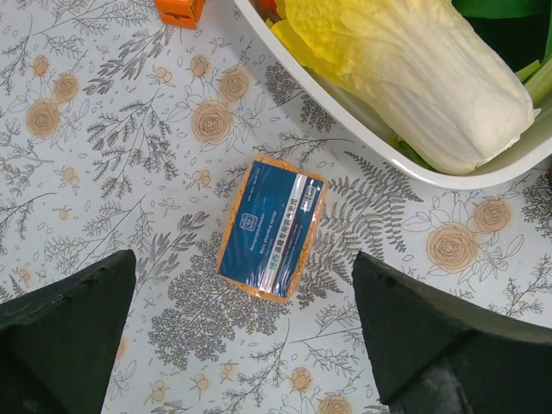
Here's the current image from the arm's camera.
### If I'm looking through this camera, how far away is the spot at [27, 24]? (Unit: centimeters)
36.8 centimeters

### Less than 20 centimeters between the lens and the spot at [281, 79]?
no

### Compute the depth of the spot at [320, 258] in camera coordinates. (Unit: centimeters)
33.4 centimeters

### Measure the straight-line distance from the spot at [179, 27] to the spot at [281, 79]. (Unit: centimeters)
11.3 centimeters

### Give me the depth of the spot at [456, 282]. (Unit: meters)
0.322 meters

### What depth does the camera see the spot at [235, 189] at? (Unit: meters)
0.342 meters

